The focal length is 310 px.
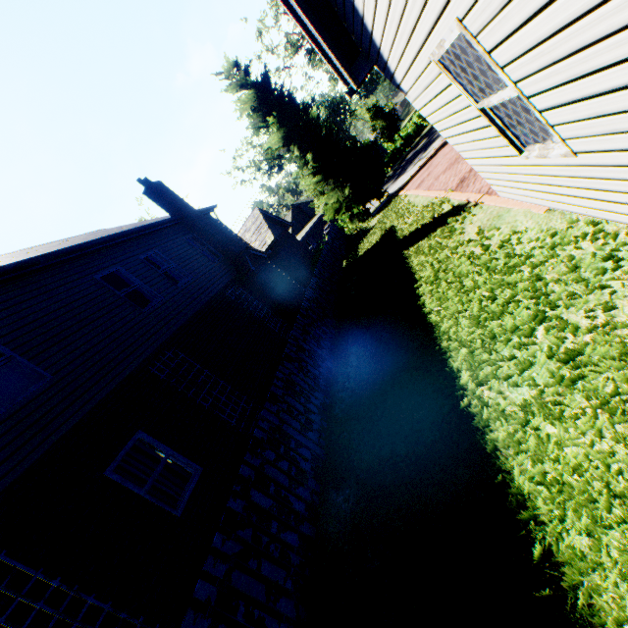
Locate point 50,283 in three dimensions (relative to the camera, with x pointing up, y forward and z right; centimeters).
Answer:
(75, 757, -635)

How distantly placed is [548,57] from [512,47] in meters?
0.32

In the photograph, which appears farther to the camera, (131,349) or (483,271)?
(131,349)

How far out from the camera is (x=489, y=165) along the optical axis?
16.0 ft

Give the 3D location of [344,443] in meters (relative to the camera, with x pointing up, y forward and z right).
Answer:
(-1.89, 4.59, 0.45)

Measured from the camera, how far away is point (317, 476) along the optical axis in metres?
4.65

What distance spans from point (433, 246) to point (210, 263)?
9386mm

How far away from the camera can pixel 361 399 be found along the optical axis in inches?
193

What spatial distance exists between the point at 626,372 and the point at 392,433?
2.25 metres

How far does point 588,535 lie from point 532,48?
10.3 feet

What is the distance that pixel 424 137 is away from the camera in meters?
32.7

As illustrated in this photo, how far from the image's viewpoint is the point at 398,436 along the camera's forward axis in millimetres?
3639

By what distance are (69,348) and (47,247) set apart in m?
6.66

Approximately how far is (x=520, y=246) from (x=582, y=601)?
12.8ft

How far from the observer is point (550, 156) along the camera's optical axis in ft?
10.4

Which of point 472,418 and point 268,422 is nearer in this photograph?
point 472,418

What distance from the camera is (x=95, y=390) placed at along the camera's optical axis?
6.52 meters

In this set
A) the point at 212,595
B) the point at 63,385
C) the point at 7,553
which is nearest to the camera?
the point at 212,595

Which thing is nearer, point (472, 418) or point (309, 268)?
point (472, 418)

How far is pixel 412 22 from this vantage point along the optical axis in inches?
123

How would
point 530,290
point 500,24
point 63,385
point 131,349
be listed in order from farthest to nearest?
point 131,349 → point 63,385 → point 530,290 → point 500,24

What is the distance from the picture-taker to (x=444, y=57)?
3396 millimetres

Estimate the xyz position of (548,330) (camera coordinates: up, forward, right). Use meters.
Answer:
(-0.15, 2.98, 2.22)
